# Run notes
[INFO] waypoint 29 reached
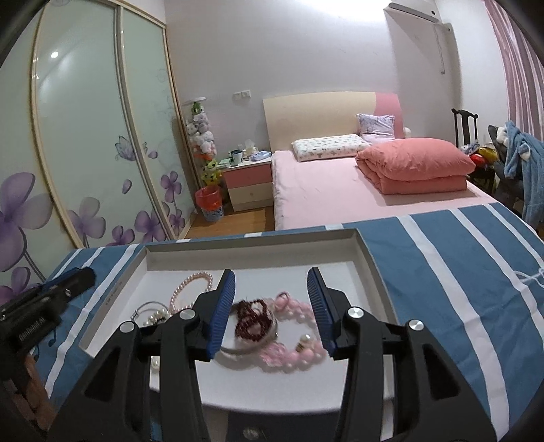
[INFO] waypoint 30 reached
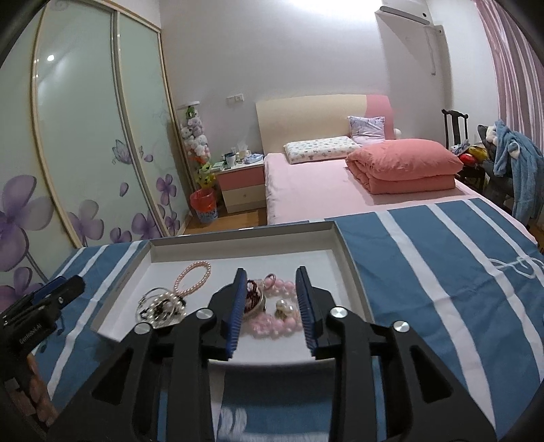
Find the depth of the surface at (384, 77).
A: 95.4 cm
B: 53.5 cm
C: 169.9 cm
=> C: 169.9 cm
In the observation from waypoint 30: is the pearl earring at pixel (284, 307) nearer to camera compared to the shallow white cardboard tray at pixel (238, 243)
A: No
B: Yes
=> B: Yes
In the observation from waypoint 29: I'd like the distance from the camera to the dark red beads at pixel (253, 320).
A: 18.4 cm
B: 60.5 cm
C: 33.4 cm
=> A: 18.4 cm
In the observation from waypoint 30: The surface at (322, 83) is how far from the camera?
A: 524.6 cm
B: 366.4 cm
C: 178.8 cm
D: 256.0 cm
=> C: 178.8 cm
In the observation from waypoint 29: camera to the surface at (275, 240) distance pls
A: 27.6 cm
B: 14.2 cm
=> A: 27.6 cm
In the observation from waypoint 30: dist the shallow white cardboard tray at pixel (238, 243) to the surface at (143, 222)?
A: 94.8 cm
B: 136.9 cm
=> B: 136.9 cm
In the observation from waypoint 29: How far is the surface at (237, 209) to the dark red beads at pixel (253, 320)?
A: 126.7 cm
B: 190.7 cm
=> B: 190.7 cm
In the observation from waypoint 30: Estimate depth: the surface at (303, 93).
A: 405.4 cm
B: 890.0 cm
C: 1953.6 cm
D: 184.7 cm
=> D: 184.7 cm
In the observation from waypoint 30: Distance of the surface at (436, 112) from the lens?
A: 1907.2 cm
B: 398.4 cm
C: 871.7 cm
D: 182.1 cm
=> D: 182.1 cm
